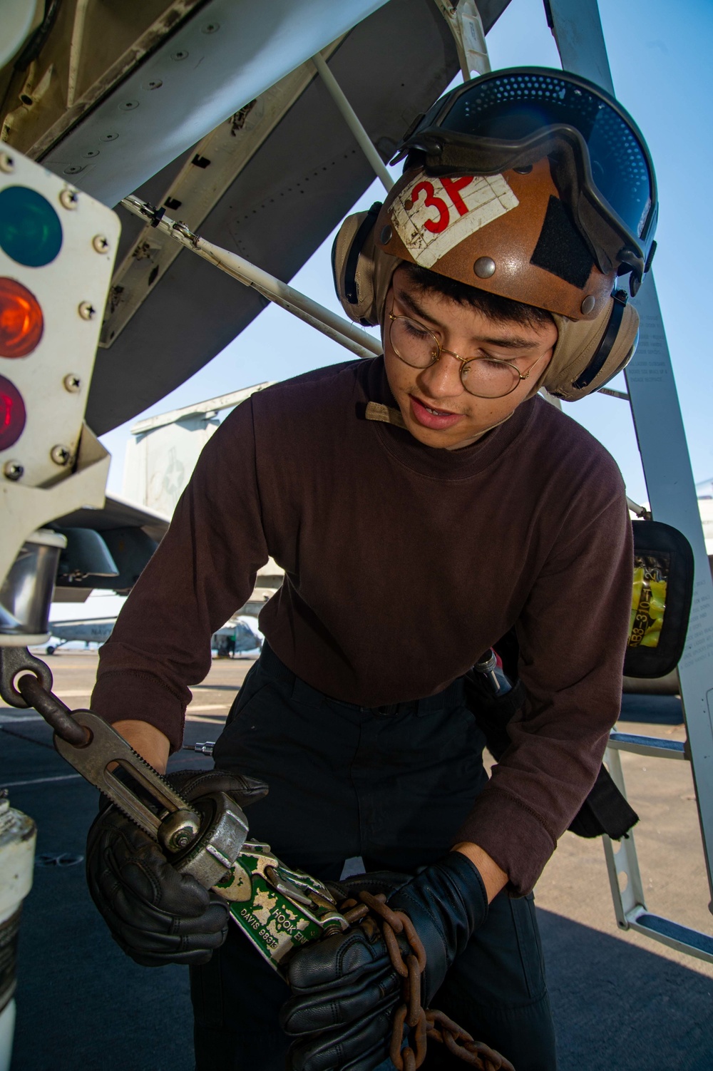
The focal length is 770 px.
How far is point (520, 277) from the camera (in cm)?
69.5
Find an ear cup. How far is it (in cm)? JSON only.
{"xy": [362, 269], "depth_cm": 82.1}
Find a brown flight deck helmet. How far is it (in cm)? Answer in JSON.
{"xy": [519, 215], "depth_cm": 70.1}
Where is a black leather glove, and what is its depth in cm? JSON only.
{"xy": [155, 885], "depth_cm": 56.6}
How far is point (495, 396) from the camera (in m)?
0.722
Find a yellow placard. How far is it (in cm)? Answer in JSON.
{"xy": [648, 599], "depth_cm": 99.6}
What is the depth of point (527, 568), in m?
0.832
